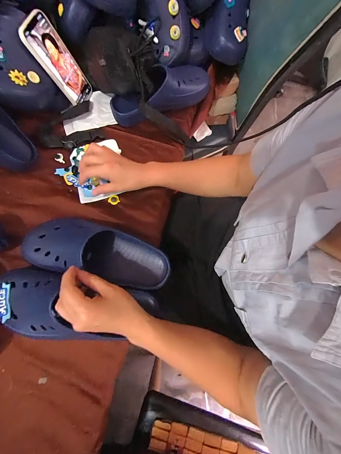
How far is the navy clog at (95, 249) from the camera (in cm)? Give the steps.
Edges: (26, 235), (170, 269)
Real size across the view ≈ 29.1 cm
Apparent size = sqrt((170 - 26)^2 + (269 - 235)^2) = 148 px
Focal length ≈ 190 px
Depth = focal length * real size / apparent size = 190 * 29.1 / 148 = 37.4 cm
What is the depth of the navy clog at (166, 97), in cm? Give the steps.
Edges: (111, 109), (208, 76)
Real size across the view ≈ 25.7 cm
Apparent size = sqrt((208 - 111)^2 + (109 - 76)^2) = 102 px
Depth = focal length * real size / apparent size = 190 * 25.7 / 102 = 47.9 cm
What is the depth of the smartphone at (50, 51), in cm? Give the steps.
Edges: (27, 16), (84, 101)
Real size across the view ≈ 23.1 cm
Apparent size = sqrt((84 - 27)^2 + (101 - 16)^2) = 102 px
Depth = focal length * real size / apparent size = 190 * 23.1 / 102 = 43.0 cm
